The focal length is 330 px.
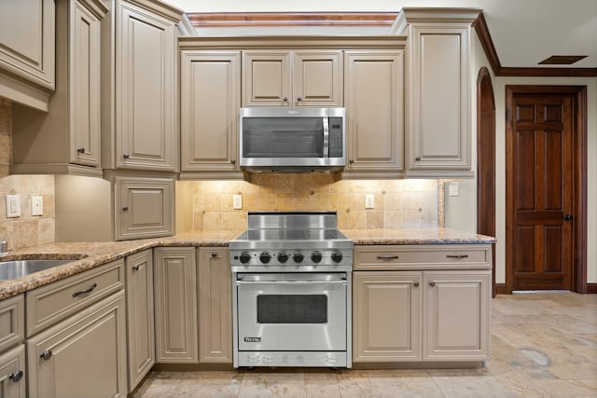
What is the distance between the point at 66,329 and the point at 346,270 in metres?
1.50

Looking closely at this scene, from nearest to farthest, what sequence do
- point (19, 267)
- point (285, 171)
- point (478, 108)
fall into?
point (19, 267), point (285, 171), point (478, 108)

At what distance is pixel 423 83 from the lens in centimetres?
241

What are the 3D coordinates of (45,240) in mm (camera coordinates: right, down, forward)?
(-1555, 252, 2012)

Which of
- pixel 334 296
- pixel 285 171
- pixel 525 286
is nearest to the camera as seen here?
pixel 334 296

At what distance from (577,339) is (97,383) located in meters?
3.46

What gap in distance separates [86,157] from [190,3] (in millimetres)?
1551

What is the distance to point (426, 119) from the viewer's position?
94.8 inches

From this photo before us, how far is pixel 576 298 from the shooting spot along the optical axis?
3727 mm

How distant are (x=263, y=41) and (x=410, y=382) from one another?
2580 millimetres

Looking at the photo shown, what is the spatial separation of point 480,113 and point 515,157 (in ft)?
2.52

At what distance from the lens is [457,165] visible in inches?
95.2

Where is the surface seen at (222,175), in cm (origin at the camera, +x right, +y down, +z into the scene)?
(-58, -18, 248)

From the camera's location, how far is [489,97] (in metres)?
3.65

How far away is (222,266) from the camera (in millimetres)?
2156

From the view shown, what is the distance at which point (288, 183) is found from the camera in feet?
9.21

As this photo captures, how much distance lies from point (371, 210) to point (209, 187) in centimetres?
140

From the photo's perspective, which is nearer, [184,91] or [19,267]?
[19,267]

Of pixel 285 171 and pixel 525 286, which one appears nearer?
pixel 285 171

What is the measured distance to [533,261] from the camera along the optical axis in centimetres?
392

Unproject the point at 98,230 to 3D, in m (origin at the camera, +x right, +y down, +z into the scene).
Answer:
(-1.27, 0.20, 2.08)

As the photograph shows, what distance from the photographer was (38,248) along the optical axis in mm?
1864

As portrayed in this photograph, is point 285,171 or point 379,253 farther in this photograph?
point 285,171
